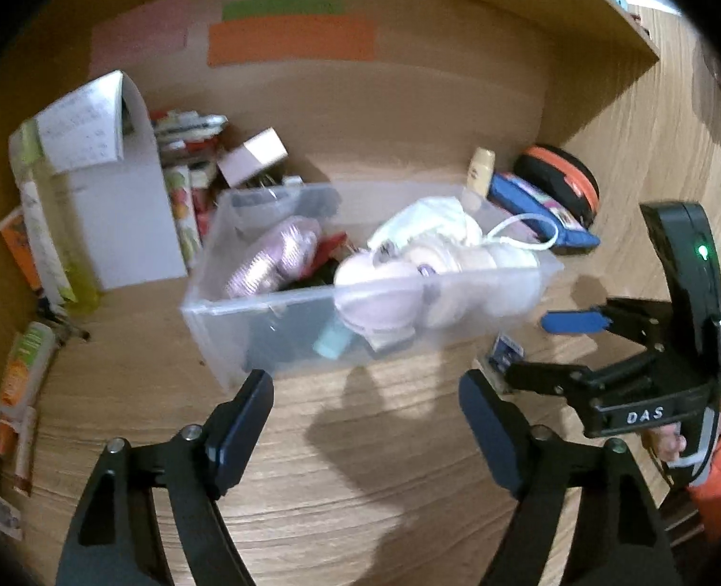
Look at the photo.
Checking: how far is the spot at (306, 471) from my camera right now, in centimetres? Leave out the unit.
14.0
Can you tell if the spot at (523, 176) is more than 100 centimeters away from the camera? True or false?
false
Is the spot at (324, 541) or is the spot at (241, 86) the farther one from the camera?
spot at (241, 86)
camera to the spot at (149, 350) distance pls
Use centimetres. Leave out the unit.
19.1
